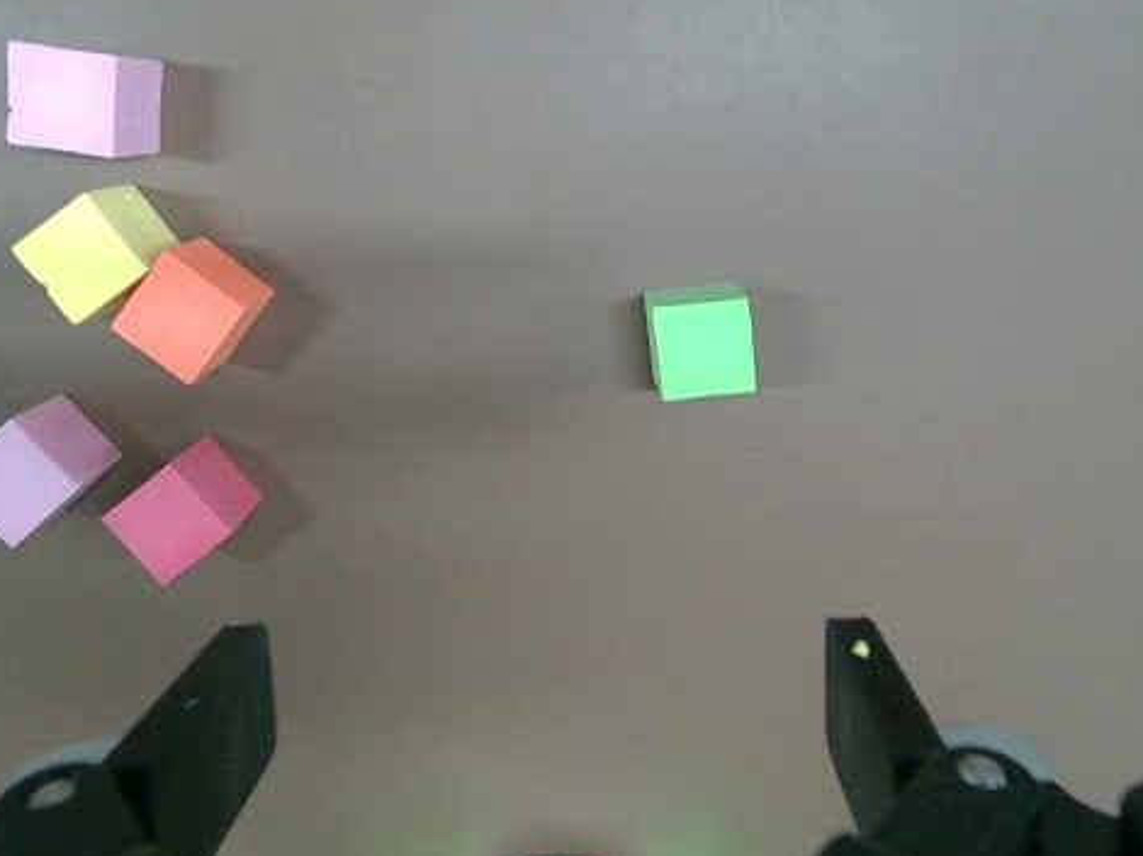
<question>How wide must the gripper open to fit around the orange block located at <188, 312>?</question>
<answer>Probably around 66 mm.</answer>
